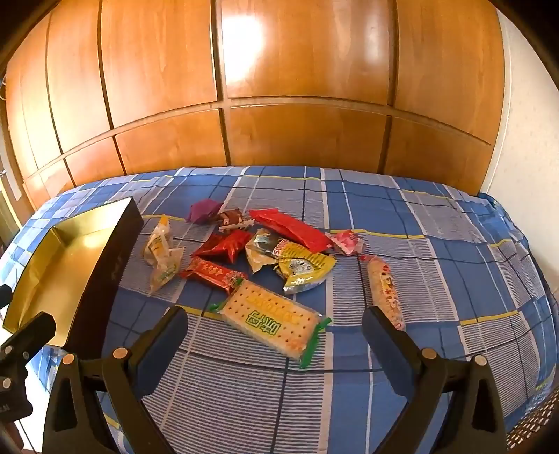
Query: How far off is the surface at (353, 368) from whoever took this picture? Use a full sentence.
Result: Measured from the camera, the surface at (353, 368) is 161mm away.
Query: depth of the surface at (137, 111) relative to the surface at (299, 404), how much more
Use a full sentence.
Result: How much farther the surface at (137, 111) is than the surface at (299, 404) from the camera: 266mm.
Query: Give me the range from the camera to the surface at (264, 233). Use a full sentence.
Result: Relative to the camera, the surface at (264, 233) sits at a depth of 273mm.
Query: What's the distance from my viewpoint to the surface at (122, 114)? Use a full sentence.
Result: The camera is separated from the surface at (122, 114) by 406mm.
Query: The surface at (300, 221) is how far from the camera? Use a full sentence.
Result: The surface at (300, 221) has a depth from the camera of 300mm.
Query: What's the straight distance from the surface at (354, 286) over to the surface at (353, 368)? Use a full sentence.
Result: The distance from the surface at (354, 286) to the surface at (353, 368) is 97mm.
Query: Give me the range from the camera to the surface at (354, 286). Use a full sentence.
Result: The z-distance from the camera to the surface at (354, 286) is 231mm.
